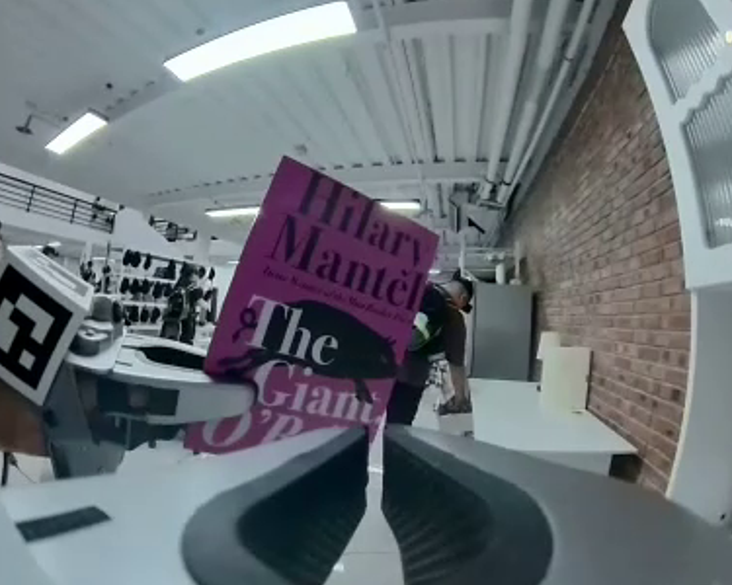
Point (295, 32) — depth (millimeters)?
1159mm

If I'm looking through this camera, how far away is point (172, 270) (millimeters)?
4861mm

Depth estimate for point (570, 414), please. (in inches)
46.2in

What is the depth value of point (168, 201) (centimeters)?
408.3cm

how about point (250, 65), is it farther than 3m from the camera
no

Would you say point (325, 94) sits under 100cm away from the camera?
no

